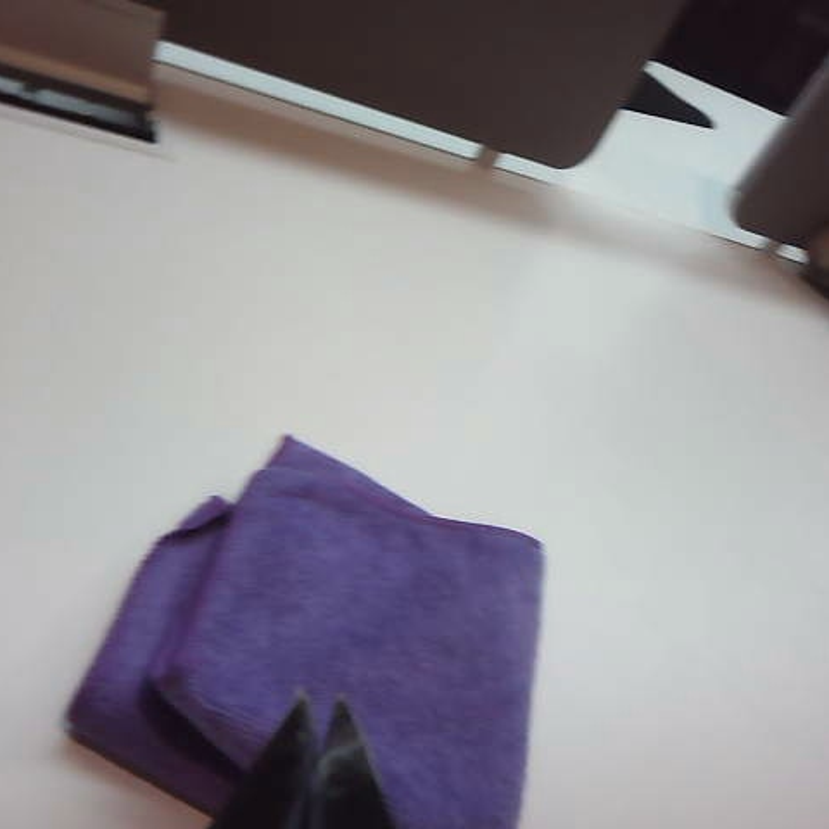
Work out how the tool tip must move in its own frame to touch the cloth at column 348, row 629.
1.1cm left; 14.3cm down; 16.4cm forward
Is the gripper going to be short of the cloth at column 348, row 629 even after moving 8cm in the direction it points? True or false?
True
